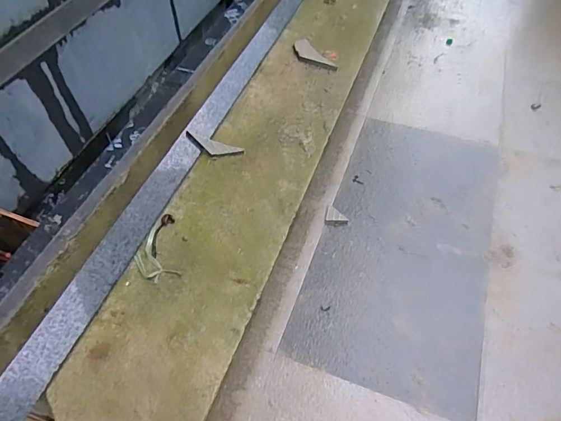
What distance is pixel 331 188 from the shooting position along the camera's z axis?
5.442 ft

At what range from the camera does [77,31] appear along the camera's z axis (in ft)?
4.683

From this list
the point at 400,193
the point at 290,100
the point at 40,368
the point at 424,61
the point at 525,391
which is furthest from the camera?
the point at 424,61

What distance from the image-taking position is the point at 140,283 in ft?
3.440

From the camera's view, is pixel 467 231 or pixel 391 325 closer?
pixel 391 325

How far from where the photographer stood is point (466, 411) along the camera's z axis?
117.6 centimetres

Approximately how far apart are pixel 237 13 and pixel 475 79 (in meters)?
1.204

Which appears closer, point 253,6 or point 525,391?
point 525,391

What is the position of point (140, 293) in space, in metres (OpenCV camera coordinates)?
(-0.347, 0.205, 1.032)

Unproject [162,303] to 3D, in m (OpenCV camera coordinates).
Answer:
(-0.288, 0.228, 1.020)

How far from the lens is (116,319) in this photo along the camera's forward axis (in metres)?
0.995

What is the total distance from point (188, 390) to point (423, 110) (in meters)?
1.573

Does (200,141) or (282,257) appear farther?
(282,257)

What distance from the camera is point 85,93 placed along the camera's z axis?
159.8 cm

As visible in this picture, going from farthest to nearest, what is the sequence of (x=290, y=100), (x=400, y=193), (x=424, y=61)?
(x=424, y=61), (x=400, y=193), (x=290, y=100)

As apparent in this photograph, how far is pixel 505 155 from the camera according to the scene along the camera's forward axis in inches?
73.30

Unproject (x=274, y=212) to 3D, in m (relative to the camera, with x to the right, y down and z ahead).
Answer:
(-0.018, 0.006, 1.180)

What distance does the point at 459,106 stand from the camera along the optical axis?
1.907 metres

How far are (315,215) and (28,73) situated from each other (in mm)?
1038

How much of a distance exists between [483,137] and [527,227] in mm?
445

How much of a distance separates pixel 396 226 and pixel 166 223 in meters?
0.839

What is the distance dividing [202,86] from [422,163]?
942mm

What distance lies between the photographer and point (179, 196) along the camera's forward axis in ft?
3.947
